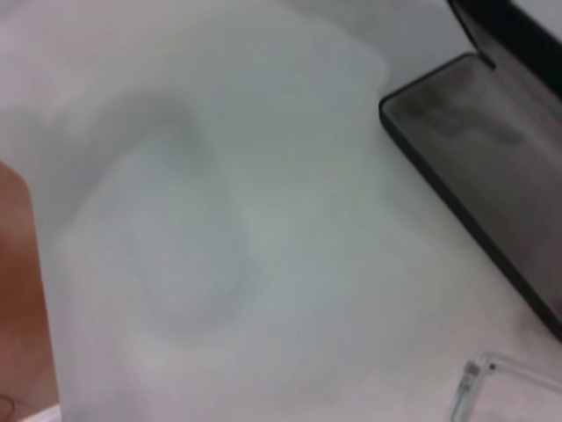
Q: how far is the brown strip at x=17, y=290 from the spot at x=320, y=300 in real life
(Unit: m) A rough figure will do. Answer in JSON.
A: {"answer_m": 0.18}
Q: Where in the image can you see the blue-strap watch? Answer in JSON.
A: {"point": null}
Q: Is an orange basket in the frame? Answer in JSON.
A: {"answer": false}
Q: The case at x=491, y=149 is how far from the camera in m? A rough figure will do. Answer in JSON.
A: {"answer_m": 0.29}
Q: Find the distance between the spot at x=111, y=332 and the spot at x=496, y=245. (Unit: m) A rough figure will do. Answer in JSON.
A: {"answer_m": 0.21}
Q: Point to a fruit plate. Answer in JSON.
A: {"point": null}
